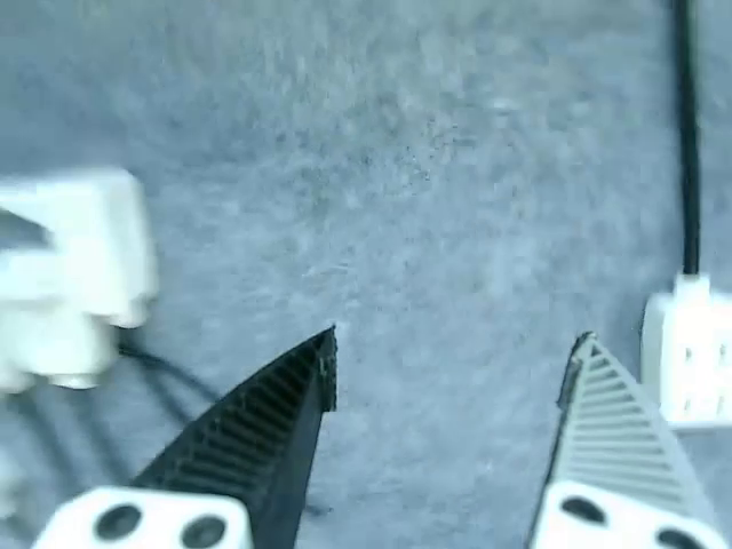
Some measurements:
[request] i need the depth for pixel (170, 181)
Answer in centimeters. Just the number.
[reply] 20.0
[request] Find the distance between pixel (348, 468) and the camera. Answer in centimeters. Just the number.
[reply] 24.1
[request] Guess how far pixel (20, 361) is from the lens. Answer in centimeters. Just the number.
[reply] 21.6
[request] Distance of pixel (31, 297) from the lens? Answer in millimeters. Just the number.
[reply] 195
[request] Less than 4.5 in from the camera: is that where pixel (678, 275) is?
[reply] No.
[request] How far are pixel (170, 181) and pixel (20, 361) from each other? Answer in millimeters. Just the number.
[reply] 101
